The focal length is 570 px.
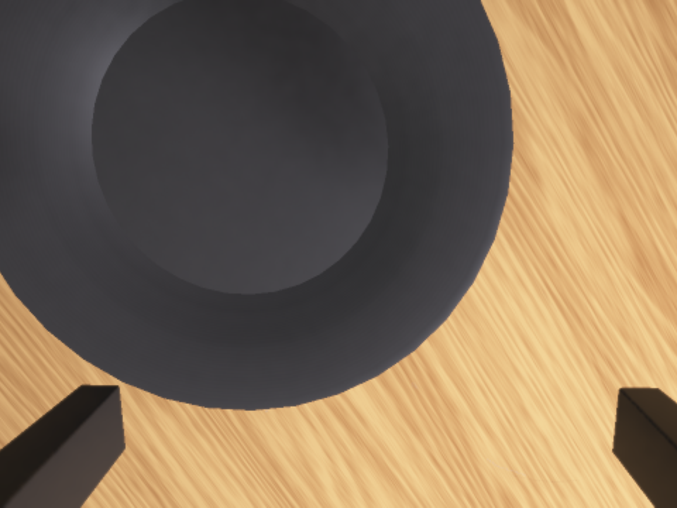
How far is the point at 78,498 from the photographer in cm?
10.3

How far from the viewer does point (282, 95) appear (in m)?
0.18

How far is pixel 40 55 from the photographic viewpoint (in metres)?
0.18

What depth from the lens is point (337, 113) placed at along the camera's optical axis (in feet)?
0.60

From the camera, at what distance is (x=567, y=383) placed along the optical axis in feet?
0.67

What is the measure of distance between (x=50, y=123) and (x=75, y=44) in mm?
26

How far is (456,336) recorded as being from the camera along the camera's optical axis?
0.662 ft

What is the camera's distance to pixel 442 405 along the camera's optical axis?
0.682 feet

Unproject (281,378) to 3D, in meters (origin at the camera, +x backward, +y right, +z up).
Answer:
(-0.194, -0.019, -0.042)

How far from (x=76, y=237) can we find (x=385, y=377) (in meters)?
0.12

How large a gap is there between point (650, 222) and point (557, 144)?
4.2 cm

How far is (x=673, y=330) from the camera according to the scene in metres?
0.20

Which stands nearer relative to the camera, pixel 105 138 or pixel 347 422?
pixel 105 138

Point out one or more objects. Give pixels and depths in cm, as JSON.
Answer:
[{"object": "plate", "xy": [234, 181], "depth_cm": 19.0}]

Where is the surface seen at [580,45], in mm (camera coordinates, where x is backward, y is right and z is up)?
(-178, 77, 66)

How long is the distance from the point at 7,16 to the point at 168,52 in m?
0.05
